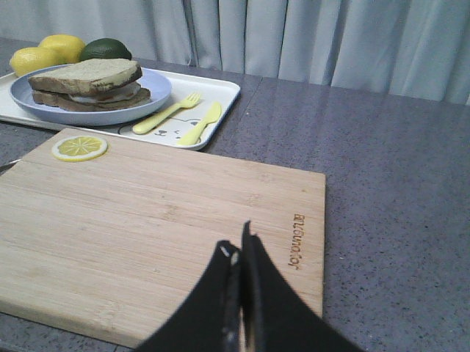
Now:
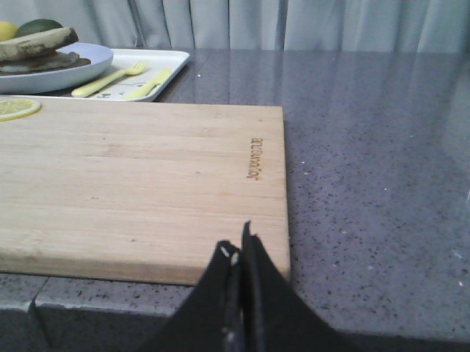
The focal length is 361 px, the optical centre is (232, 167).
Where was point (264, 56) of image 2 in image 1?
[310, 92]
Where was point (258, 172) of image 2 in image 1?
[299, 260]
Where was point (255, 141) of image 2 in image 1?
[297, 218]
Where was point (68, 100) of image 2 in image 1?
[131, 140]
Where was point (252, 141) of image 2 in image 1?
[295, 217]
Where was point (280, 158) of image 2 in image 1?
[320, 245]
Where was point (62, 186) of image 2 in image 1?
[129, 252]
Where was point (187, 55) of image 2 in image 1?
[238, 88]
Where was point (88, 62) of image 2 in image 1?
[147, 94]
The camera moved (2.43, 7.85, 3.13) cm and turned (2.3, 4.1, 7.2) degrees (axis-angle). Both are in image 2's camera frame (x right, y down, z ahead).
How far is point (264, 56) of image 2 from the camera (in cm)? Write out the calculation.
In image 1: (310, 92)
Lens distortion: small
Corrected for the turn = (310, 92) rotated by (-2.3, -4.1, -7.2) degrees = (274, 100)
Disparity in y = 100 - 56 = 44 px
Pixels from centre = 100 - 167 = -67 px
Depth = (focal length * move down - pixels from centre * move ahead) / disparity = (361 * 7.85 - (-67) * 3.13) / 44 = (2833.85 - (-209.71)) / 44 = 3043.56 / 44 = 69.2 cm
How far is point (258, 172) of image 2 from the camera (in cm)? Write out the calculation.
In image 1: (299, 260)
Lens distortion: small
Corrected for the turn = (299, 260) rotated by (-2.3, -4.1, -7.2) degrees = (285, 267)
Disparity in y = 267 - 172 = 95 px
Pixels from centre = 267 - 167 = 100 px
Depth = (focal length * move down - pixels from centre * move ahead) / disparity = (361 * 7.85 - 100 * 3.13) / 95 = (2833.85 - 313) / 95 = 2520.85 / 95 = 26.5 cm
